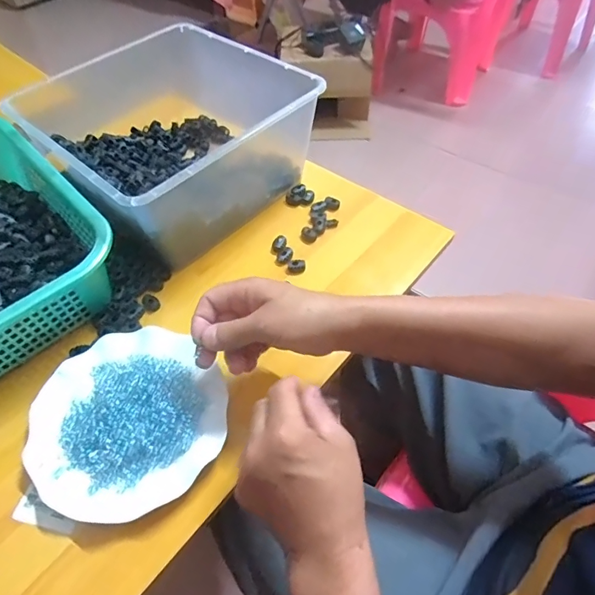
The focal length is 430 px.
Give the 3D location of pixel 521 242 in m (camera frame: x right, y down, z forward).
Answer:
(0.766, -0.189, 1.476)

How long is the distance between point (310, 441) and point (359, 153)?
4.764 ft

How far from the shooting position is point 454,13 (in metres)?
1.50

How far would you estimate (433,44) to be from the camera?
1.75 meters

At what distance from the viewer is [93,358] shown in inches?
17.68

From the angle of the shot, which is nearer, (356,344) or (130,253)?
(356,344)

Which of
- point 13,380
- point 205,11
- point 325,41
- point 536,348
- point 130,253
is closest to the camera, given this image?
point 536,348

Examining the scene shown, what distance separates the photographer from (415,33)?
1.80 m

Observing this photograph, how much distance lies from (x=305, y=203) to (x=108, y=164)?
26.7 centimetres

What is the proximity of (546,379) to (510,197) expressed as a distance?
1230 mm

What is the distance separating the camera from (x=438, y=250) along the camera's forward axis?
557mm

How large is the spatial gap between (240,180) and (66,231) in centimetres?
22.8

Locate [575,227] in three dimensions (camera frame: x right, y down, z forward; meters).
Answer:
(0.880, -0.222, 1.366)

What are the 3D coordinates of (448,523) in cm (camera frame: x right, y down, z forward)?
(16.5, 24.7, 47.2)

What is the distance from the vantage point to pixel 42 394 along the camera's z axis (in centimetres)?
42.9

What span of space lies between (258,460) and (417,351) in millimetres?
167

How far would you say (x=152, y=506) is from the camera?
1.205 feet

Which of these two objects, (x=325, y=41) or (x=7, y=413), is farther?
(x=325, y=41)

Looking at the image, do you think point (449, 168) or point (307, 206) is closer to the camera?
point (307, 206)

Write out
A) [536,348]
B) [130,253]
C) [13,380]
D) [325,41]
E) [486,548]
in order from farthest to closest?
[325,41] → [130,253] → [13,380] → [486,548] → [536,348]

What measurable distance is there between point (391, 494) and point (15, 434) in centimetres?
44.5

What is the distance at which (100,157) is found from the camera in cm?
57.1

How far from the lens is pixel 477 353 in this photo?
1.194ft
